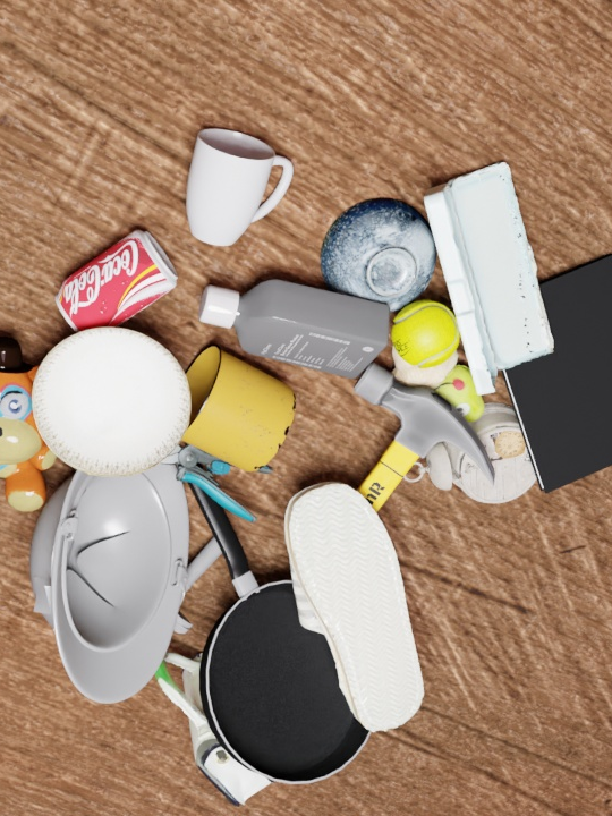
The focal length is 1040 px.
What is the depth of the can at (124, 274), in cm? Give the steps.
Opposite edges: (65, 321), (164, 252)
Physical span ≈ 11.2 cm
Span in pixels = √((164 − 65)² + (321 − 252)²) = 121 px
Depth = focal length × physical span ÷ span in pixels = 1040 × 11.2 ÷ 121 = 96.3 cm
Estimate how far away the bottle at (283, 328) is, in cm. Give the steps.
Opposite edges: (201, 301), (386, 346)
Physical span ≈ 18.2 cm
Span in pixels = √((386 − 201)² + (346 − 301)²) = 190 px
Depth = focal length × physical span ÷ span in pixels = 1040 × 18.2 ÷ 190 = 99.6 cm
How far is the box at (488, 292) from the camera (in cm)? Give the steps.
Opposite edges: (463, 175), (516, 366)
Physical span ≈ 18.9 cm
Span in pixels = √((516 − 463)² + (366 − 175)²) = 198 px
Depth = focal length × physical span ÷ span in pixels = 1040 × 18.9 ÷ 198 = 99.3 cm
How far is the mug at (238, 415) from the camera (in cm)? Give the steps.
Opposite edges: (186, 370), (292, 423)
Physical span ≈ 11.7 cm
Span in pixels = √((292 − 186)² + (423 − 370)²) = 119 px
Depth = focal length × physical span ÷ span in pixels = 1040 × 11.7 ÷ 119 = 102.3 cm
